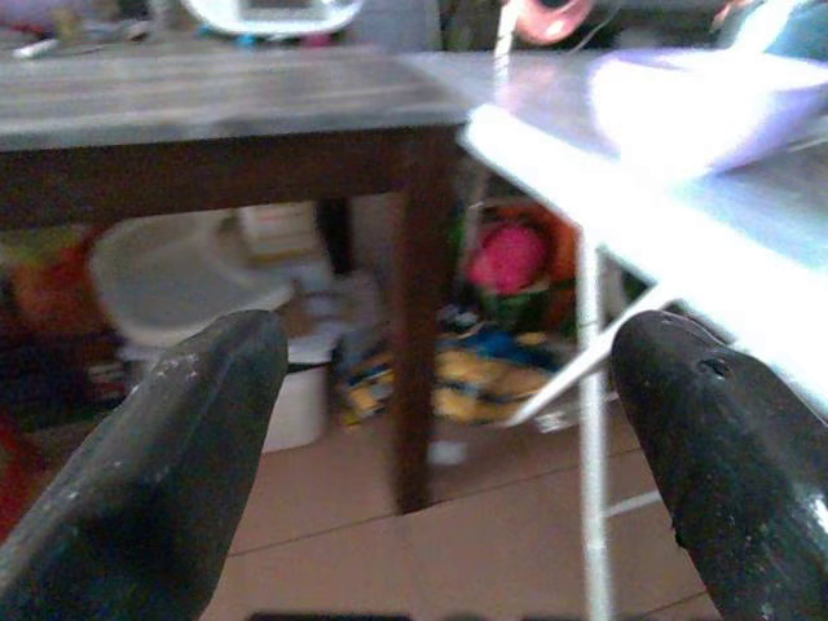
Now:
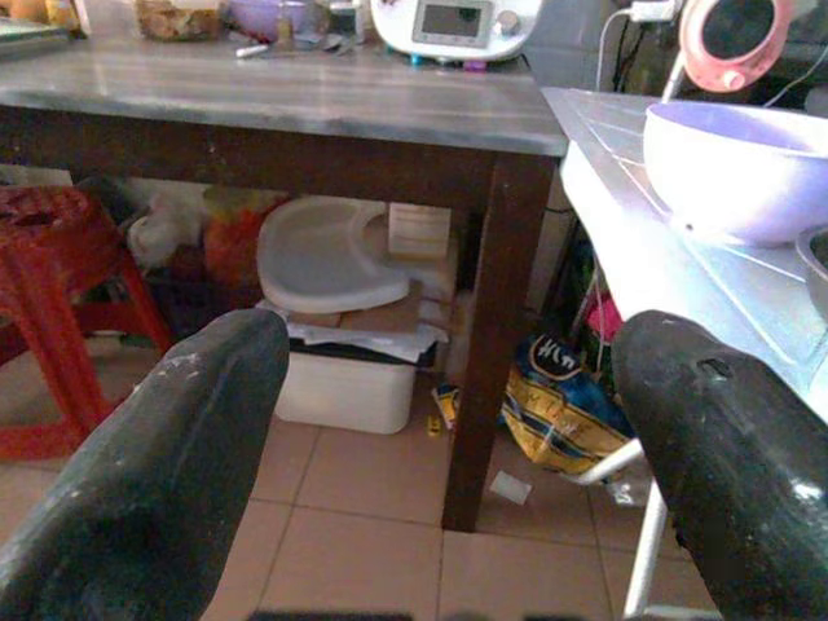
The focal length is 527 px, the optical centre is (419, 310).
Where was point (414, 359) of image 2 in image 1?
[327, 358]
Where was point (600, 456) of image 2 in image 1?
[527, 395]
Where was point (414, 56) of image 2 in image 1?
[246, 36]
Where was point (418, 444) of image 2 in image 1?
[338, 443]
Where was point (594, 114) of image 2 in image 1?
[469, 75]
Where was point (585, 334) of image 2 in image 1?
[472, 287]
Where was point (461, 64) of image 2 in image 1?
[298, 39]
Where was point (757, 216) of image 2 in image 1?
[729, 146]
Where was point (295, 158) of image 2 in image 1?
[180, 172]
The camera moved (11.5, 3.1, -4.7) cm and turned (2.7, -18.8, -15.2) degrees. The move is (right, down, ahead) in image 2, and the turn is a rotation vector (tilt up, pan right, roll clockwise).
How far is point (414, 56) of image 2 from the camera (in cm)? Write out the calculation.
Same point in image 1: (246, 36)
Lens distortion: small
Corrected for the turn = (246, 36) rotated by (-2.7, 18.8, 15.2) degrees = (494, 63)
Shift in x = 494 - 414 = 80 px
Pixels from centre = 494 - 419 = 75 px
Depth = (focal length * move right - pixels from centre * move ahead) / shift = (527 * 11.5 - 75 * (-4.7)) / 80 = (6060.5 - (-352.5)) / 80 = 6413 / 80 = 80.2 cm
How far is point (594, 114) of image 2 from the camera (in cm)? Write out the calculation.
Same point in image 1: (469, 75)
Lens distortion: small
Corrected for the turn = (469, 75) rotated by (-2.7, 18.8, 15.2) degrees = (716, 127)
Shift in x = 716 - 594 = 122 px
Pixels from centre = 716 - 419 = 297 px
Depth = (focal length * move right - pixels from centre * move ahead) / shift = (527 * 11.5 - 297 * (-4.7)) / 122 = (6060.5 - (-1395.9)) / 122 = 7456.4 / 122 = 61.1 cm
